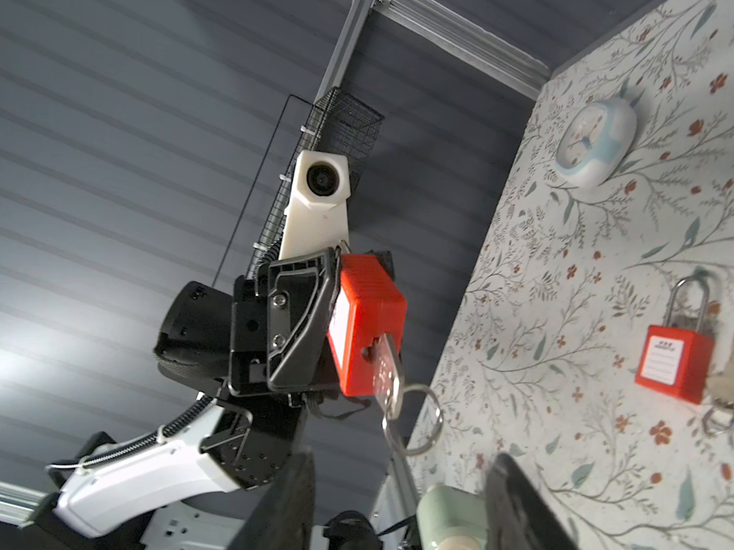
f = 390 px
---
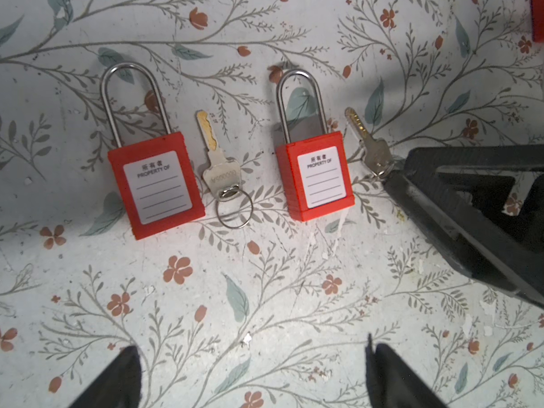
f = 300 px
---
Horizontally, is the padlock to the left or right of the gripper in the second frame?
left
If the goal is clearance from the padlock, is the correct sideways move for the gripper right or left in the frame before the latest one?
left
